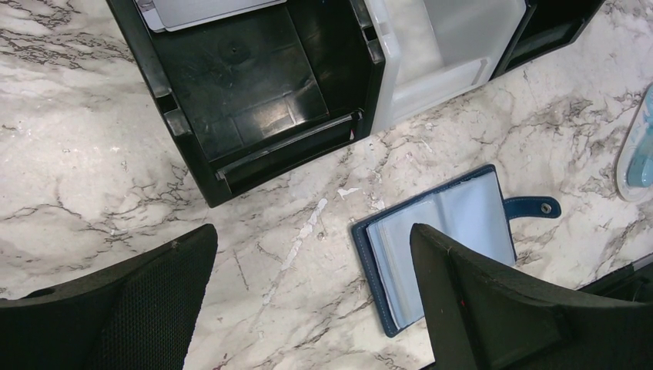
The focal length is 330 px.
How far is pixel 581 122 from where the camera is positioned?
371mm

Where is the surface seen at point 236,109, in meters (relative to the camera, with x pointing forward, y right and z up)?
(0.233, -0.065, 0.056)

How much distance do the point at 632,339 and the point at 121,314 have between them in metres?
0.099

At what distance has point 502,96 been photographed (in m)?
0.326

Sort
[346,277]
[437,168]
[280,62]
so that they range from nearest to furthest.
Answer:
[280,62] < [346,277] < [437,168]

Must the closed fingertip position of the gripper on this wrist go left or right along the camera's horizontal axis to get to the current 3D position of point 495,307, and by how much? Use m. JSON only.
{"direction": "right", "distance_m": 0.045}

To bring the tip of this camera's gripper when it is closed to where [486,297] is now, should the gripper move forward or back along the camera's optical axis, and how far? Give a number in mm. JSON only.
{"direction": "back", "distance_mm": 69}

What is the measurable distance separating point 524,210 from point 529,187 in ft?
0.103

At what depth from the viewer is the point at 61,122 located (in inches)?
7.76

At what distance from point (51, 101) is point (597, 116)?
0.510 m

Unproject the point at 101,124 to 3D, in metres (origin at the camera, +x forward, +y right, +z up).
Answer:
(0.205, -0.142, 0.040)

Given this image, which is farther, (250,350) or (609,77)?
(609,77)

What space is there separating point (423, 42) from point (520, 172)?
0.167 m

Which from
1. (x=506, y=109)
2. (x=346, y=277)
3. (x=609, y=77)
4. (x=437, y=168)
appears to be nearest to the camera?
(x=346, y=277)

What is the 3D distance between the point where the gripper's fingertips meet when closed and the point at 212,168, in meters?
0.066

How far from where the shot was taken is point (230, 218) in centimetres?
23.6

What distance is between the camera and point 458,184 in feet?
0.983

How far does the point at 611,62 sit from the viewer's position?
0.386 m

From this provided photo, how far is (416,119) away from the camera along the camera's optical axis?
11.41 inches

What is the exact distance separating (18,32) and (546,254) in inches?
18.64

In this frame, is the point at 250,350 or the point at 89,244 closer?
the point at 89,244

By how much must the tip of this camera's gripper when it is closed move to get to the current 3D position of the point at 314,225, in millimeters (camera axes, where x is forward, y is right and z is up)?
(110, -5, -10)

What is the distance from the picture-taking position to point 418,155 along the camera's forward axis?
11.50 inches

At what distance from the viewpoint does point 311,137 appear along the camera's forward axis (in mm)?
210

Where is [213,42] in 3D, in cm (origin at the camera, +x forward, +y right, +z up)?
(22.5, -7.9, 9.9)

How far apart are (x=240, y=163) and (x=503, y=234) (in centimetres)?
25.3
